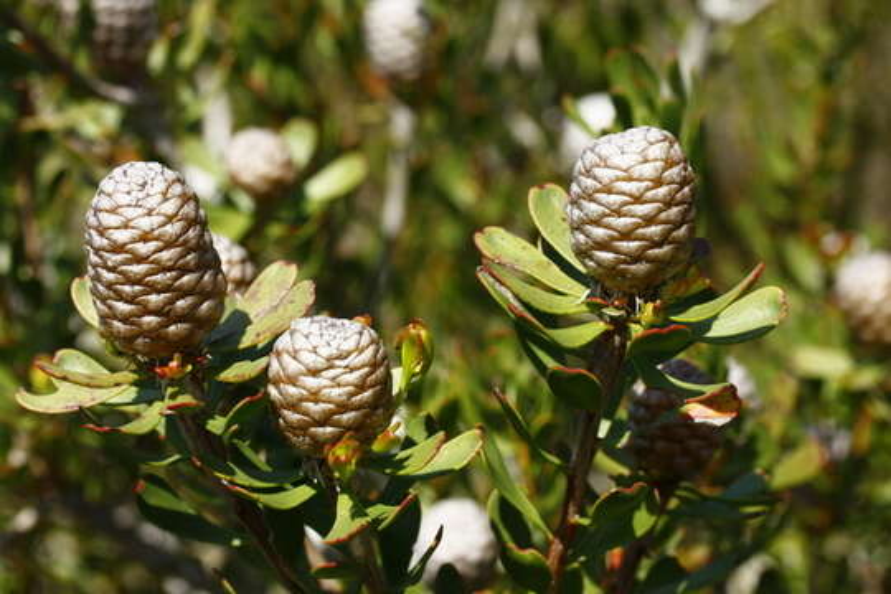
Relative to the camera, the seed cone seen at [152, 263] sits at a depth of 311mm.
From the look of it, the narrow green leaf seen at [525, 259] is 324mm from the camera.
In camera coordinates, the small cone seen at [632, 208] has a depth of 307mm.
Of the two, the point at [284, 373] and the point at [693, 502], the one nearest the camera is the point at [284, 373].
Going straight from the green leaf seen at [70, 398] to the seed cone seen at [152, 263] covers 36mm.
The camera sees the point at [190, 256] at a depth of 314mm.
